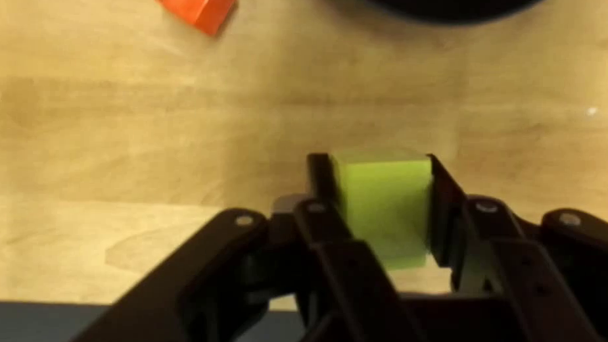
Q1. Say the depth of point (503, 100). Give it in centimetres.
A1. ~31.0 centimetres

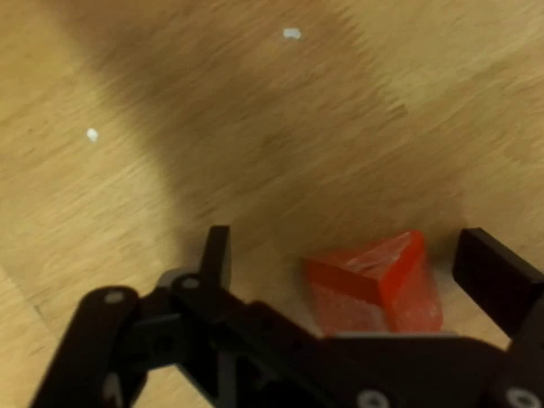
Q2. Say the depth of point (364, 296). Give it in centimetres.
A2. ~13.0 centimetres

